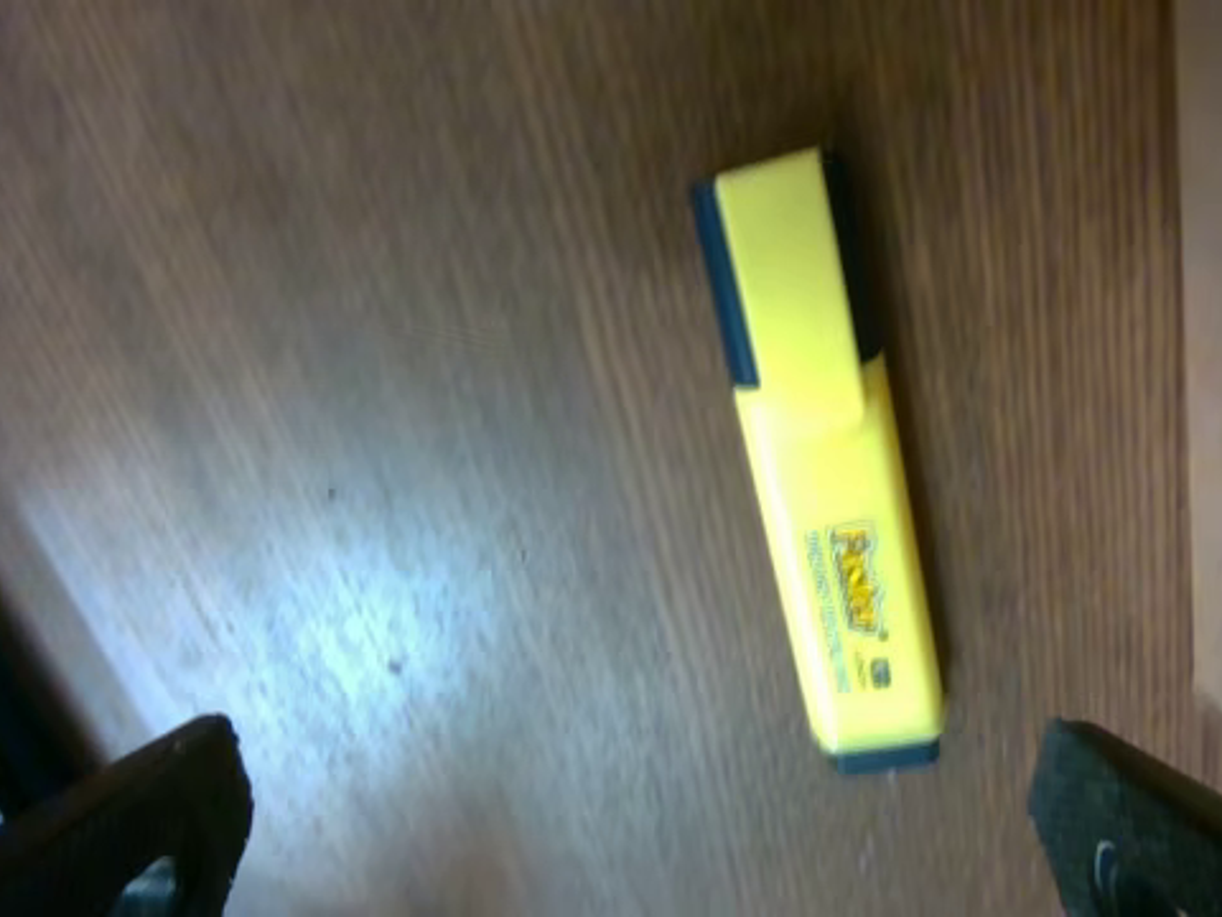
[INFO] the yellow highlighter at (798, 332) est. width (metres): 0.024
